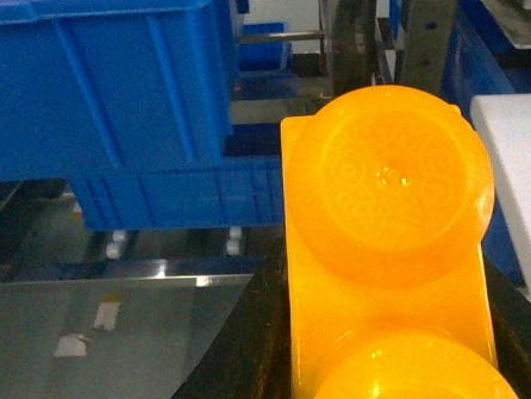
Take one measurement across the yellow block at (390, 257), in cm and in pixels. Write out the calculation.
True size ≈ 2.8 cm
Endpoints: (288, 262), (480, 254)
Apparent size = √((480 - 288)² + (262 - 254)²) = 192 px
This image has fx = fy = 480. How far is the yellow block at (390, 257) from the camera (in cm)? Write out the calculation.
Distance from the camera = focal length × true size / apparent size = 480 × 2.8 / 192 = 7.0 cm
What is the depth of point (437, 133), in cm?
6.9
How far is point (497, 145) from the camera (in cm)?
40.0
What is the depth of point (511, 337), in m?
0.068
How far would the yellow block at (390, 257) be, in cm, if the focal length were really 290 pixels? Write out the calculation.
Distance from the camera = focal length × true size / apparent size = 290 × 2.8 / 192 = 4.2 cm
